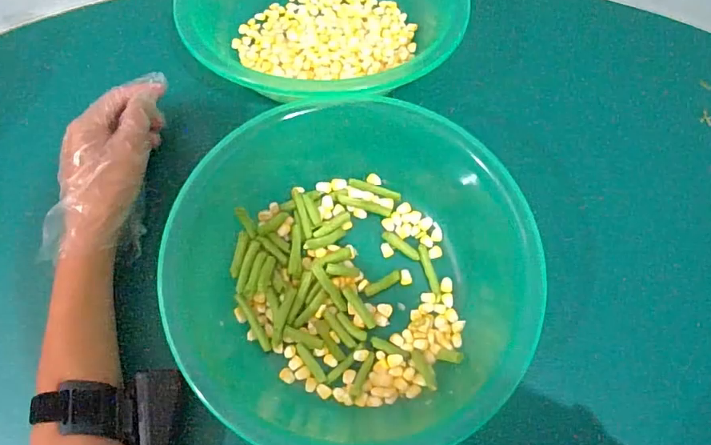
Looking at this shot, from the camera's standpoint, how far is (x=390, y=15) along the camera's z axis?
1.458ft

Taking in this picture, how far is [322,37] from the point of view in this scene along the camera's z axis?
1.392ft

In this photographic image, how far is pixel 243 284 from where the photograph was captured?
33.9cm

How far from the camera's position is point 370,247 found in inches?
14.33

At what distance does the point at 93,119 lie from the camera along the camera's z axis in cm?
32.3

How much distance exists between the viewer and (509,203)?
1.025 ft

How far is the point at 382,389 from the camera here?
1.066 feet

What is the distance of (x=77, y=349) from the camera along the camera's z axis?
278 millimetres
